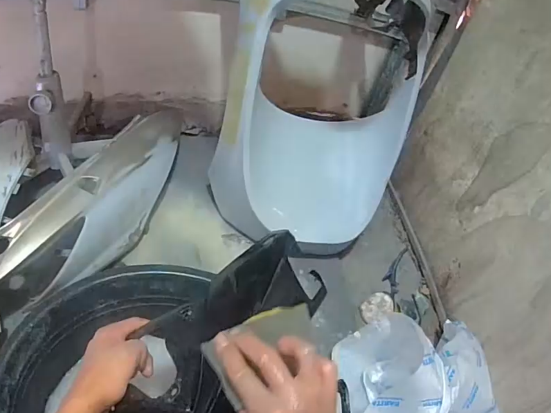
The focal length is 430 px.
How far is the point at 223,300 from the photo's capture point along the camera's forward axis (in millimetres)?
409

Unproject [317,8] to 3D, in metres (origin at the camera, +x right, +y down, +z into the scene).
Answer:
(0.136, -0.522, 1.035)

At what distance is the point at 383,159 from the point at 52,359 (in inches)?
29.59

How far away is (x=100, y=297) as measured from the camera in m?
0.590

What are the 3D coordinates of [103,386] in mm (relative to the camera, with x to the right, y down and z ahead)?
(-154, 163, 341)

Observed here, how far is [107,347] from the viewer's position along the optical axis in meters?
0.369

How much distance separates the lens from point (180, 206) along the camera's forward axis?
983 mm

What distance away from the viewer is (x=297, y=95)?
1311mm

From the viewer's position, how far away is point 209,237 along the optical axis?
0.942m

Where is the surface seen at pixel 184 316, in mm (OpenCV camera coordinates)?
(-95, 115, 429)

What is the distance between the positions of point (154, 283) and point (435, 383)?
1.499 feet

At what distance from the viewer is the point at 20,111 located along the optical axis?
3.584ft

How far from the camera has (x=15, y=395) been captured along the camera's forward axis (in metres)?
0.449

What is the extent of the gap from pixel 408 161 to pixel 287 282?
2.872 feet

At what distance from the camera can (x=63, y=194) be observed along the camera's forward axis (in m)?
0.696
